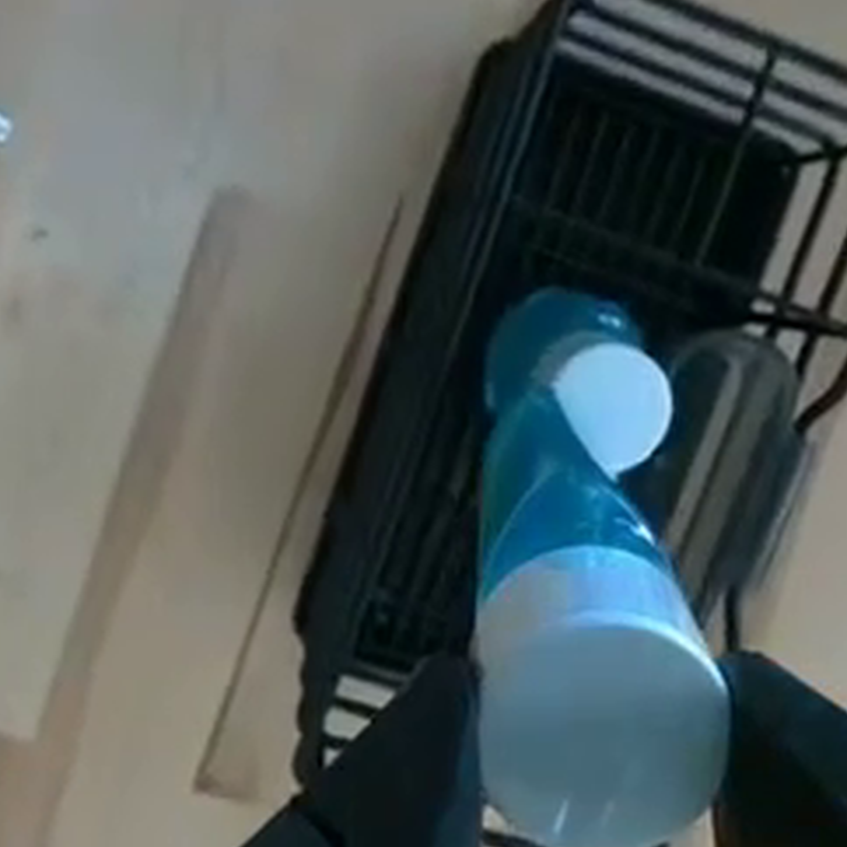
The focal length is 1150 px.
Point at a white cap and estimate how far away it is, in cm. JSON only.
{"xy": [607, 379], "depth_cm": 19.3}
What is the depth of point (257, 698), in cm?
31.2
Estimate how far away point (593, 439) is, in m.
0.194
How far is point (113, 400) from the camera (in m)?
0.288
